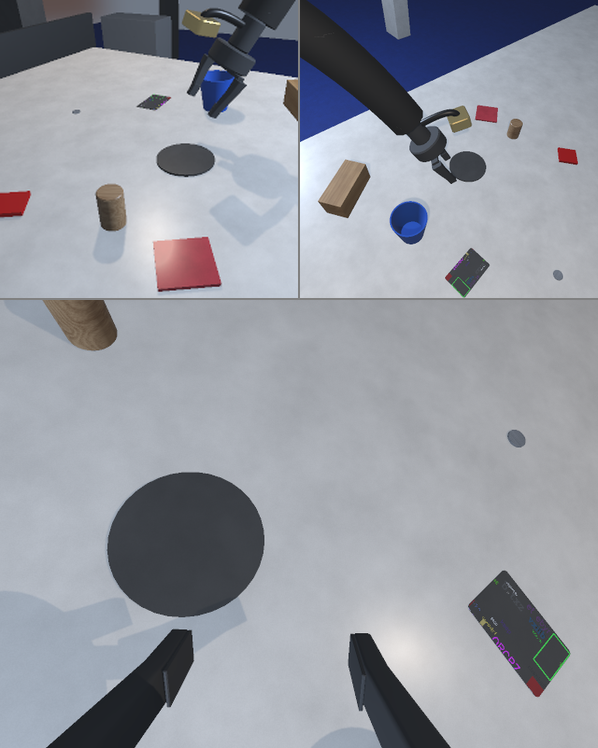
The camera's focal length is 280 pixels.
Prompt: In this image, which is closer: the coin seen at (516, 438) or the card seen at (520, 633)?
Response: That's the card.

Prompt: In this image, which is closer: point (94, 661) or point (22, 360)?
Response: That's point (94, 661).

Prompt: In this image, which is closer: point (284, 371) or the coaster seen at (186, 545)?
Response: That's the coaster seen at (186, 545).

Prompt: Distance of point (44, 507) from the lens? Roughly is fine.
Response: I'd say 0.19m.

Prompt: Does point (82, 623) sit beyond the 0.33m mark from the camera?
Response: No.

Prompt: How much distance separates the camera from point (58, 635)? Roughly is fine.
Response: It's about 0.17m away.

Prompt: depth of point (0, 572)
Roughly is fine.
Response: Estimated at 0.17m.

